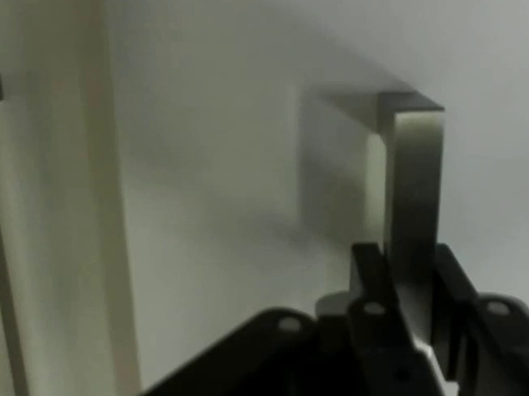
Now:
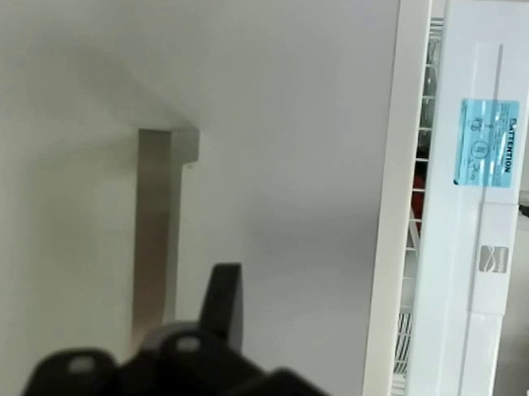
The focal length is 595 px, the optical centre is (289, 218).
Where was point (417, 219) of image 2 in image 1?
out of view
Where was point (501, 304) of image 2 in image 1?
out of view
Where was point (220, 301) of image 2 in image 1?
on the gripper
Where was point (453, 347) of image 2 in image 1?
out of view
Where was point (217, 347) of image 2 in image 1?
on the gripper
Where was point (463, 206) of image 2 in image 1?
out of view
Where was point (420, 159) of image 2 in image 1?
out of view
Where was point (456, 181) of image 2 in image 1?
out of view
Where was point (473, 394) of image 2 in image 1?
out of view
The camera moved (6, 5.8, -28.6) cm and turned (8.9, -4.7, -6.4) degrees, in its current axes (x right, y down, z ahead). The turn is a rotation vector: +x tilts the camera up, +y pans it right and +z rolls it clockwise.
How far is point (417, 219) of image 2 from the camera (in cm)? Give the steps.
Same point in image 1: out of view, so can't triangulate
Estimated depth ≈ 70.4 cm
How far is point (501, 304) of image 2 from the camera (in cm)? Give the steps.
Same point in image 1: out of view, so can't triangulate
Estimated depth ≈ 68.4 cm
